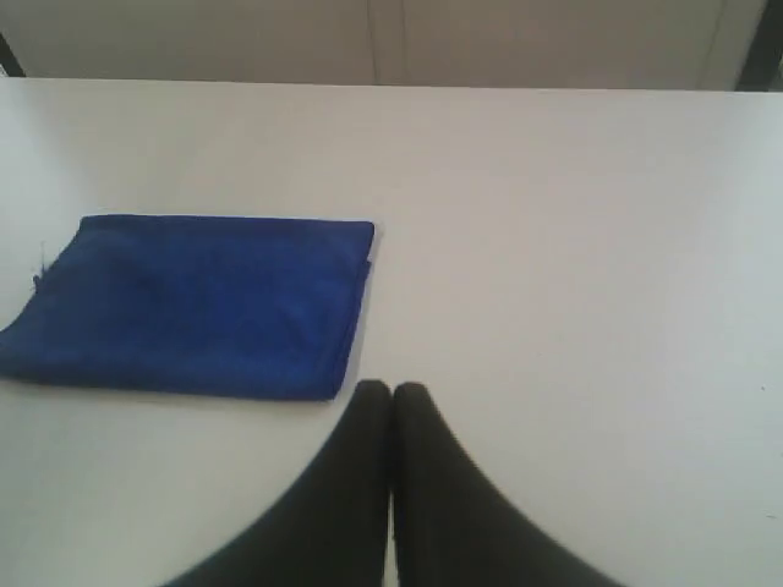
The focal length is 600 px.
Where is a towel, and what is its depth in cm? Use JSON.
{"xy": [195, 305], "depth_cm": 52.3}
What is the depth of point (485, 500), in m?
0.077
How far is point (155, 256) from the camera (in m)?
0.570
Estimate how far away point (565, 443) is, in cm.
41.6
